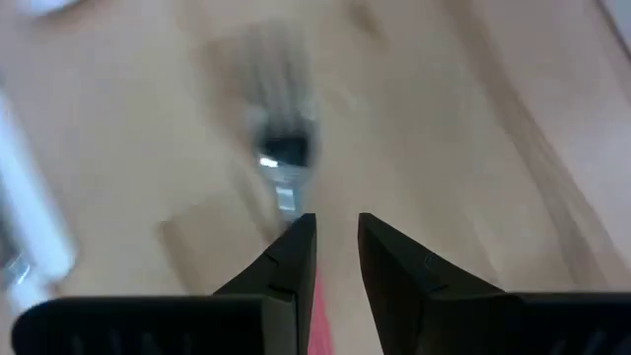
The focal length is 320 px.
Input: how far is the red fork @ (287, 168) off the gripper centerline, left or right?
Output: Estimate: 0.9 inches to the left.
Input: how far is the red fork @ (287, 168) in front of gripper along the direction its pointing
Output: 1.6 inches ahead.
